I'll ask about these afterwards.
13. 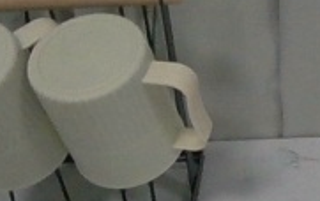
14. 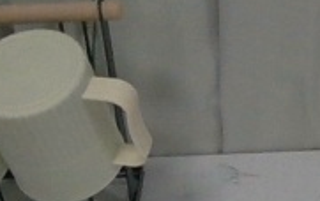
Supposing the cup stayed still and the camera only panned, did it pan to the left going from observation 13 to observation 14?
no

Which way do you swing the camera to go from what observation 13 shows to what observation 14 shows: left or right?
right

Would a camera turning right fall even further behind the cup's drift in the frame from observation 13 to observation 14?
yes

